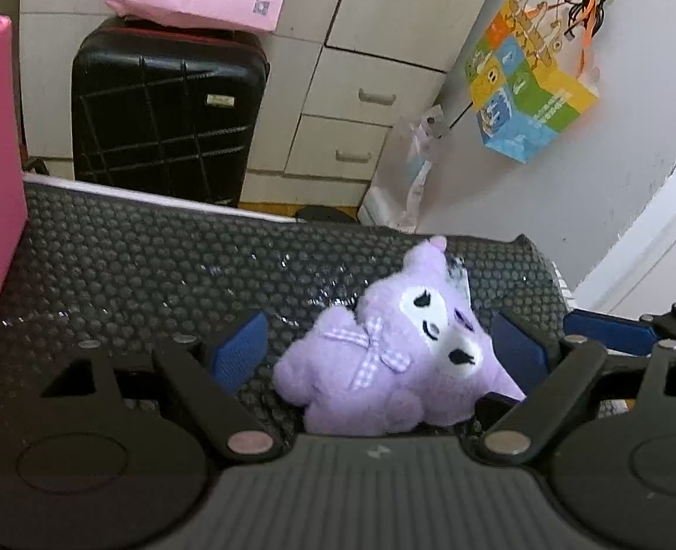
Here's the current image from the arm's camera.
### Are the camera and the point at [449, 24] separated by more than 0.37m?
Yes.

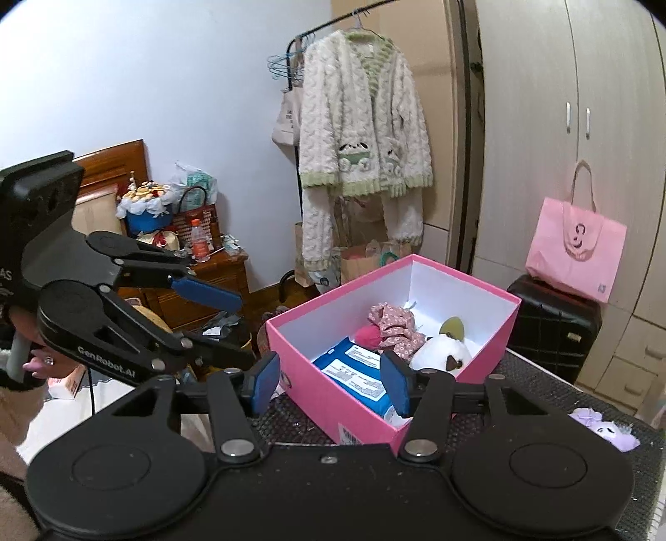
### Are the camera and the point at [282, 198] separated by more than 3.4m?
No.

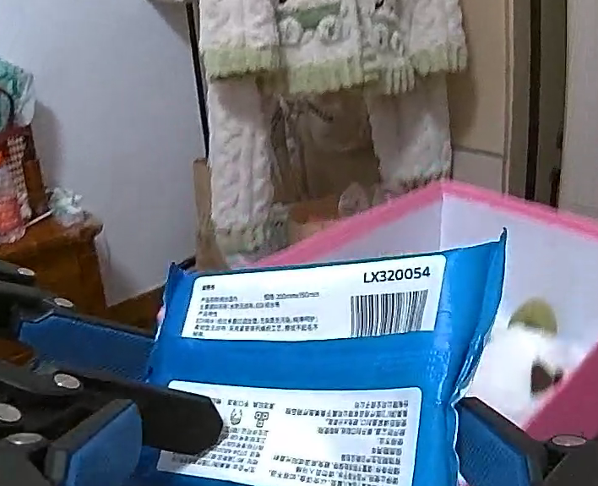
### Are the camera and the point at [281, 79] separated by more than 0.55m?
Yes.

